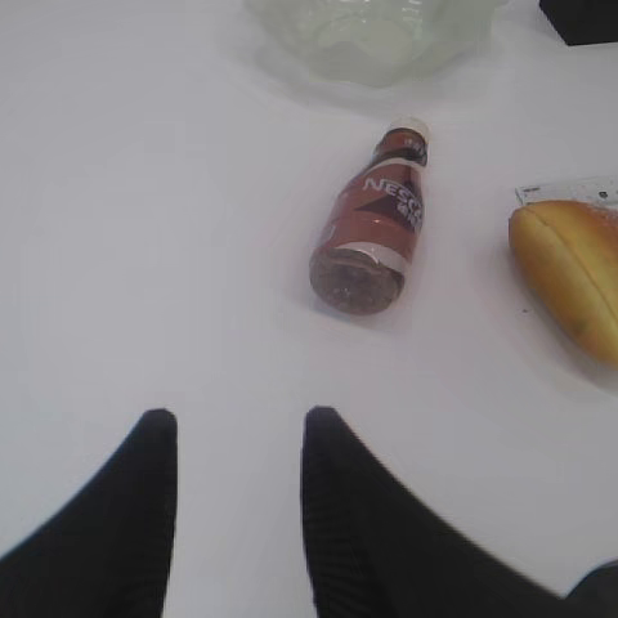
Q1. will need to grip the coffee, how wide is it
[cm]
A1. 5.4 centimeters.

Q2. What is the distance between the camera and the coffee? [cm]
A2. 38.2 centimeters.

